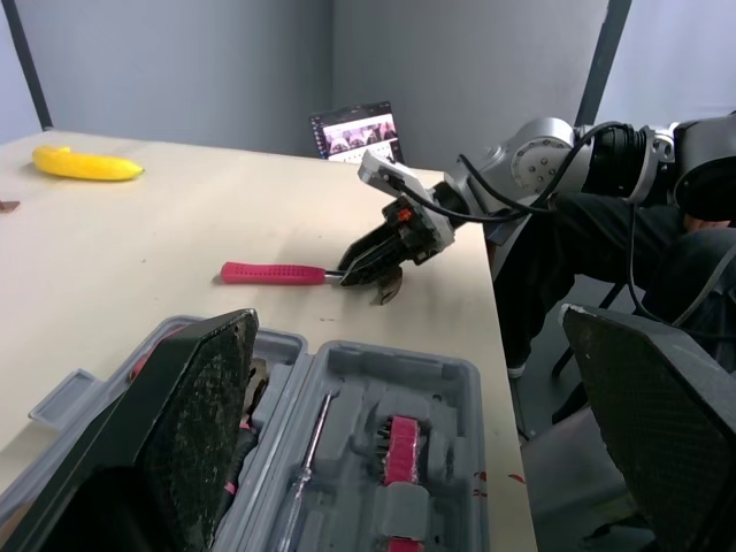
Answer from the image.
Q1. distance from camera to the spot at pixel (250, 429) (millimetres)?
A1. Approx. 266 millimetres.

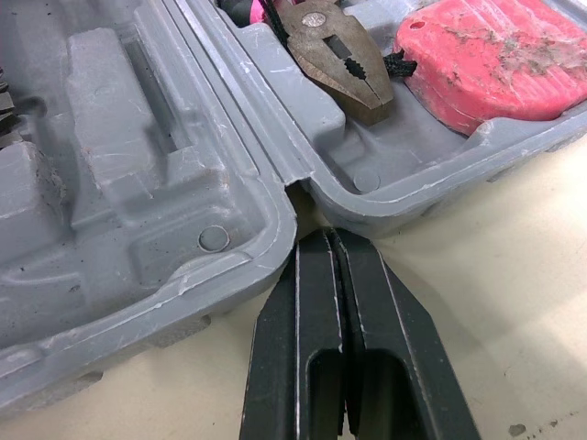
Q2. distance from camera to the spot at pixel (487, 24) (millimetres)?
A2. Approx. 115 millimetres.

